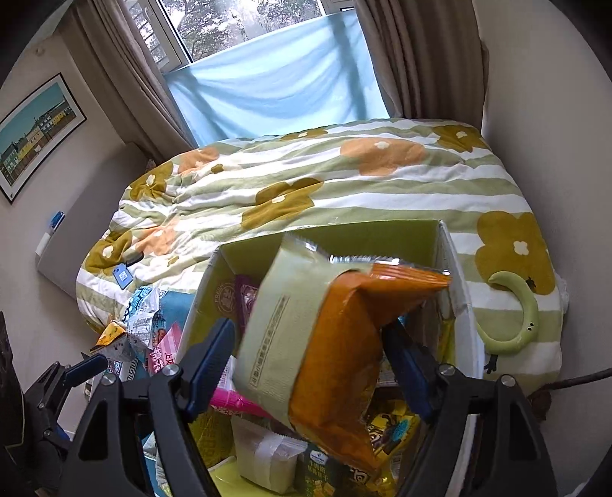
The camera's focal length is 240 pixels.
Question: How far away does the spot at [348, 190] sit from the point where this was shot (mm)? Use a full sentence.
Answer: In camera coordinates, the spot at [348, 190] has a depth of 661 millimeters.

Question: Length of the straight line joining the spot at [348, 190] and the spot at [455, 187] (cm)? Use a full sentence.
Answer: distance from the spot at [348, 190] to the spot at [455, 187] is roughly 32.0 centimeters

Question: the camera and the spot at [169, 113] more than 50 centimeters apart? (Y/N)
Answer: Y

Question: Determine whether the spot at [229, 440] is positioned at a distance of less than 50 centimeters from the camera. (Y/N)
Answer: Y

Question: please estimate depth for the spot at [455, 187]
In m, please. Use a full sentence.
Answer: The spot at [455, 187] lies at roughly 0.546 meters from the camera.

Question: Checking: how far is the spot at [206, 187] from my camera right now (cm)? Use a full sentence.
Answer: Measured from the camera, the spot at [206, 187] is 89.6 centimeters away.

